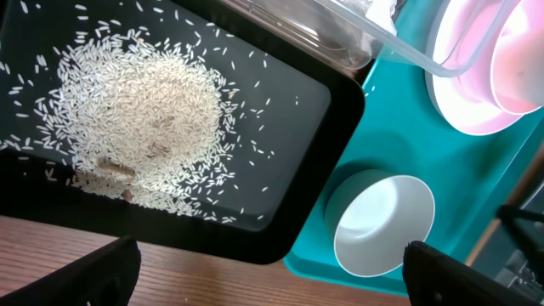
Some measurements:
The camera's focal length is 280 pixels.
how far is the bowl at (380, 205) away from the gripper tips
Give it in centimeters. Number only.
=> 26.8
Determine the axial distance between the fingertips and the black tray at (307, 132). Give it in centimeters. Number only.
=> 18.4
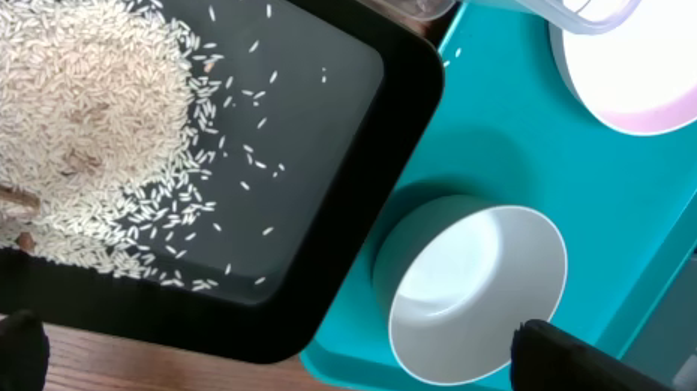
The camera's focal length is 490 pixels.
how far is the teal tray at (631, 192) away from the gripper tips
Give it in centimeters. Number only.
=> 37.4
Determine the axial distance between the fingertips and the black tray at (348, 104). Give it in centimeters. Number only.
=> 18.5
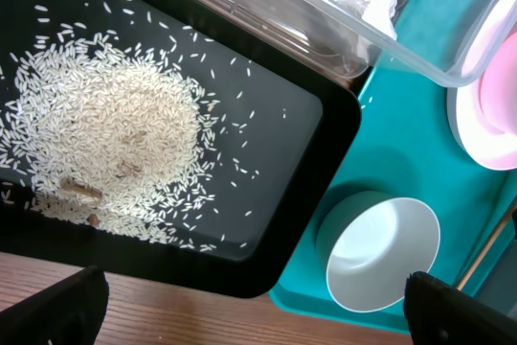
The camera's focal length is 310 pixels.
how far is the bowl at (378, 231) away from the gripper tips
Give it in centimeters. Number only.
=> 26.8
Determine the axial distance between the fingertips and the black tray at (298, 145). Give it in centimeters. Number only.
=> 18.5
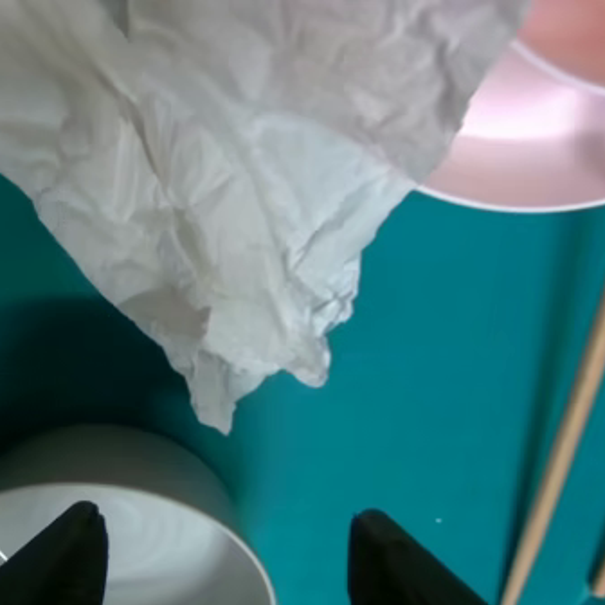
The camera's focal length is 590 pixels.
how far is the bowl at (189, 596) away from the gripper tips
Give it in centimeters. Number only.
=> 14.9
